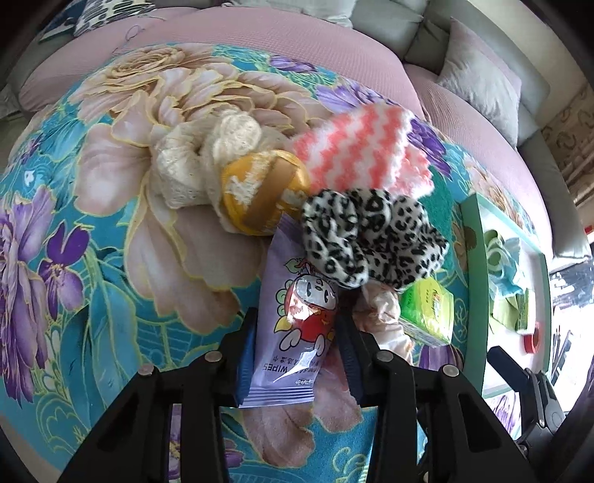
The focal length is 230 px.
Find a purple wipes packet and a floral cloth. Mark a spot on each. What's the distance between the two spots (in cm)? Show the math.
Purple wipes packet: at (297, 307), depth ≈ 10.8 cm
Floral cloth: at (112, 281), depth ≈ 11.5 cm
Offset across the image ≈ 12.4 cm
Depth offset = 11.5 - 10.8 = 0.7 cm
Straight-line distance = √(offset across the image² + depth offset²) = √(12.4² + 0.7²) = 12.4 cm
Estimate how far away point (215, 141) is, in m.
0.115
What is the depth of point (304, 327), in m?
0.109
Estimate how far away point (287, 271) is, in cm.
11.2
